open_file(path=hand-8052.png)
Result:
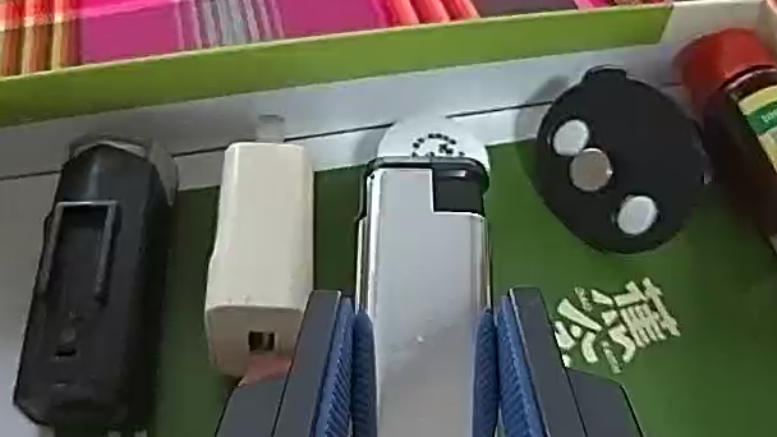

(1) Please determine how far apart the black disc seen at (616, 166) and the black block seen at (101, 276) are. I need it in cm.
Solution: roughly 12.1 centimeters
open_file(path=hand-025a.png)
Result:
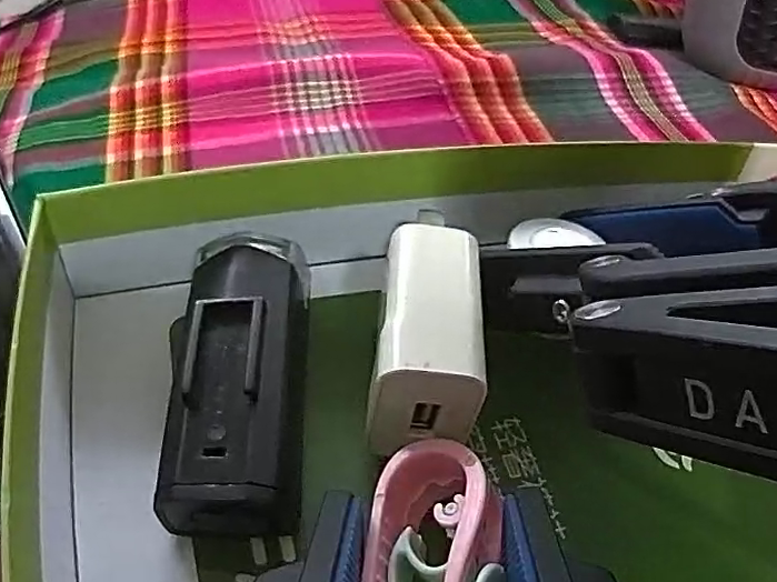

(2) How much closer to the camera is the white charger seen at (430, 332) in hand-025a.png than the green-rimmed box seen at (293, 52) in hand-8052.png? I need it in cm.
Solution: 5.7 centimeters
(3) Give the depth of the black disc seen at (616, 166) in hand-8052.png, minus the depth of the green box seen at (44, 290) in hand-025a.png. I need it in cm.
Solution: 5.7 centimeters
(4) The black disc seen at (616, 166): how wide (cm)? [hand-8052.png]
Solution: roughly 4.6 centimeters
